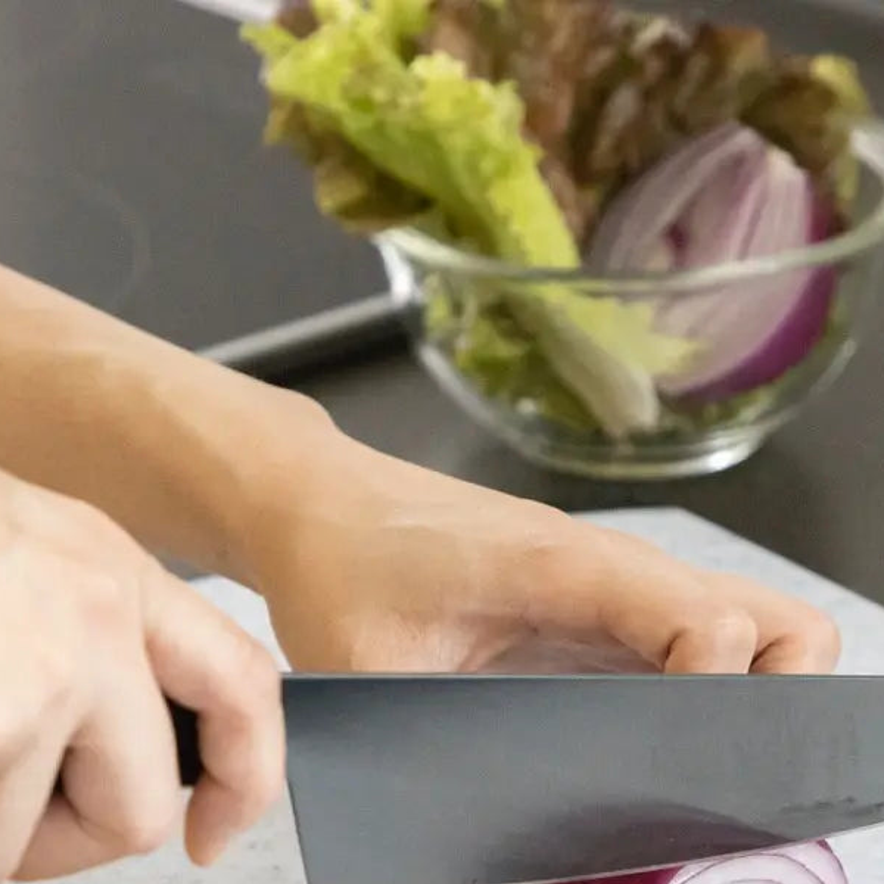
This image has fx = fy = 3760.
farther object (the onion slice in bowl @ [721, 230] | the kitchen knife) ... the onion slice in bowl
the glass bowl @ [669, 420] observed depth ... 1083 mm
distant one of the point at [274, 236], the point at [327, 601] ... the point at [274, 236]
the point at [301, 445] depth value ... 877 mm
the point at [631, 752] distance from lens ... 823 mm
